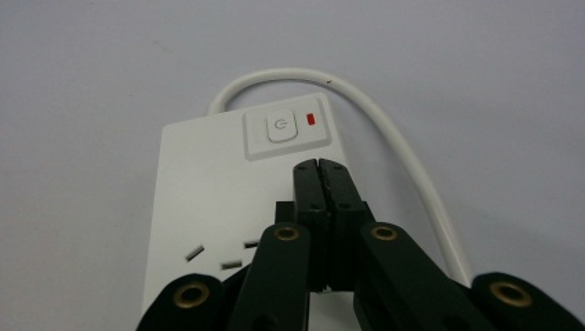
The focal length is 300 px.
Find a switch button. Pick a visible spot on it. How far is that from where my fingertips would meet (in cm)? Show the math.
Where the fingertips would meet: at (315, 182), depth ≈ 11.2 cm
Switch button: at (280, 123), depth ≈ 13.7 cm
Ahead = object depth - fingertip depth = 13.7 - 11.2 = 2.5 cm
Right of the fingertips ≈ -1.4 cm
Down from the fingertips ≈ -2.6 cm
Total distance = √(ahead² + right² + down²) = √(2.5² + (-1.4)² + (-2.6)²) = 3.9 cm
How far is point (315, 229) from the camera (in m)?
0.08
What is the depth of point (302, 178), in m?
0.09
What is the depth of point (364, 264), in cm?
6.8
